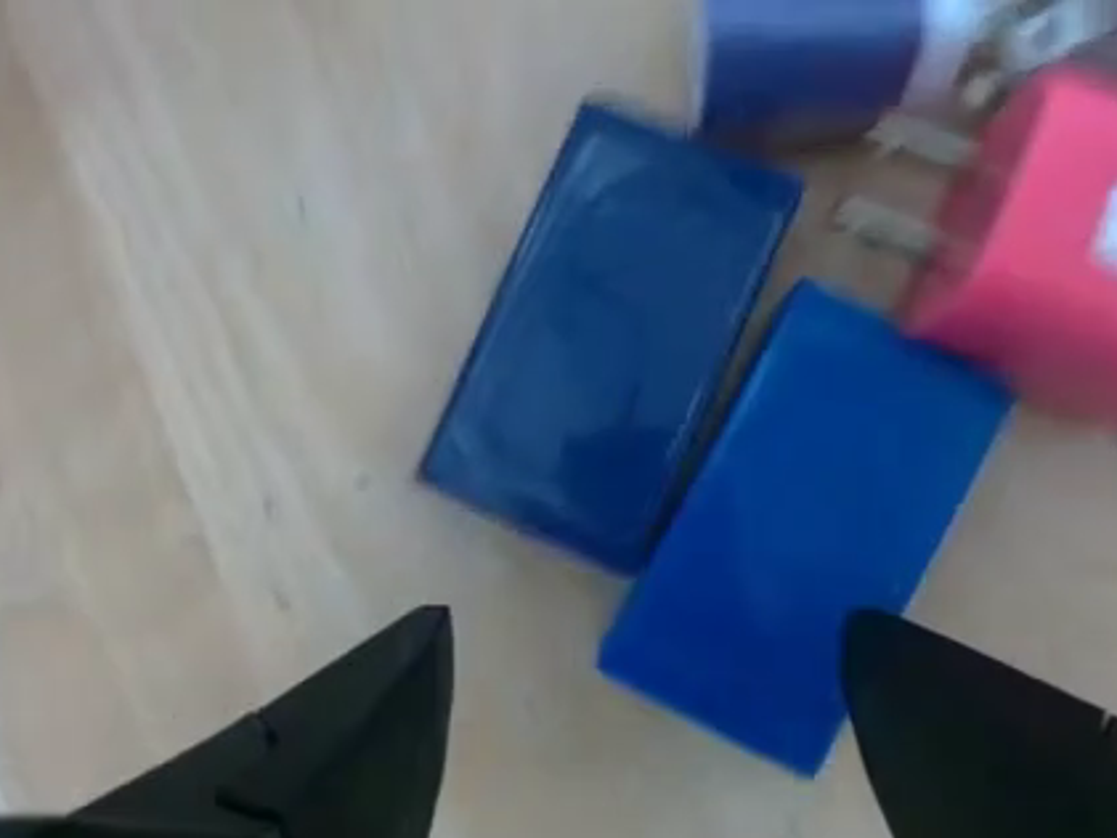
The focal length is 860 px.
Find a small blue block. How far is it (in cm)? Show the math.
Location: (805, 534)
Opposite edges: (703, 722), (906, 340)
Span in pixels = √((906 − 703)² + (722 − 340)²) = 433 px
Actual span ≈ 5.8 cm
Distance from the camera = focal length × actual span ÷ span in pixels = 860 × 5.8 ÷ 433 = 11.5 cm
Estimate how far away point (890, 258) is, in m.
0.13
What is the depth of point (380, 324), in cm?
13.6
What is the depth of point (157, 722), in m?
0.14
